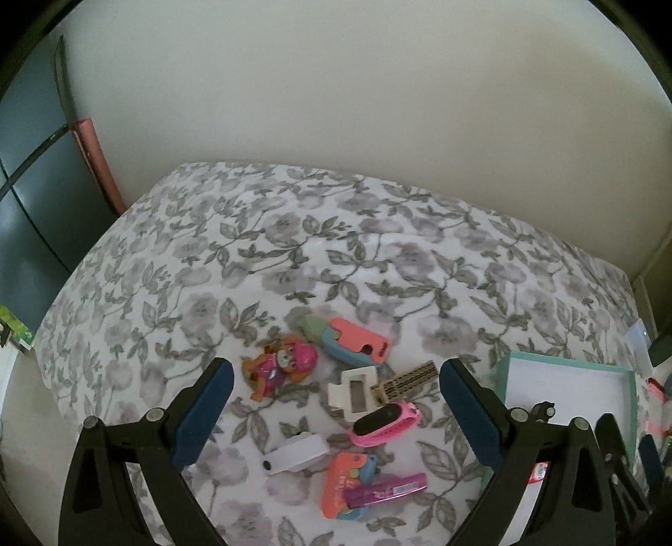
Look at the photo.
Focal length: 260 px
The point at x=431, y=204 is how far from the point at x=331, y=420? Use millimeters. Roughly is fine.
385 millimetres.
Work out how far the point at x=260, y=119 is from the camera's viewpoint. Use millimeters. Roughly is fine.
493 millimetres.
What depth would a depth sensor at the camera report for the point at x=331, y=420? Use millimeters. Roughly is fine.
235 millimetres.
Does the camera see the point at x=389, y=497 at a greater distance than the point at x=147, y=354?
No.
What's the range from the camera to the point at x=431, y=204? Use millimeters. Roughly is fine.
425 millimetres.
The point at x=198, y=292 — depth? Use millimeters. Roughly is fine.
338 millimetres.
